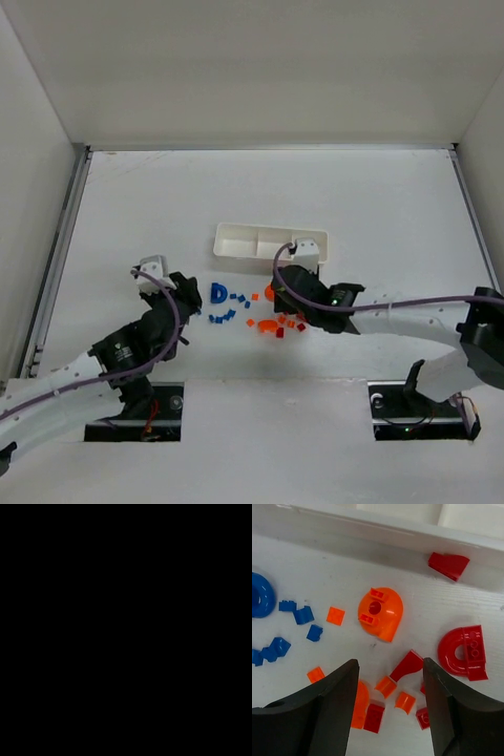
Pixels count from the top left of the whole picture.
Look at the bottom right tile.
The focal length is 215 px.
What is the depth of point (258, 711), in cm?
5.9
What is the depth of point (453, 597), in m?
0.20
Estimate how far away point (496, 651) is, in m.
0.20
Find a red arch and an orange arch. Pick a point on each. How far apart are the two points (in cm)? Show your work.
Red arch: at (464, 652), depth ≈ 18.8 cm
Orange arch: at (381, 613), depth ≈ 19.4 cm
Difference across the image ≈ 8.1 cm
Depth difference = 19.4 − 18.8 = 0.6 cm
Distance = √(difference across the image² + depth difference²) = √(8.1² + 0.6²) = 8.1 cm
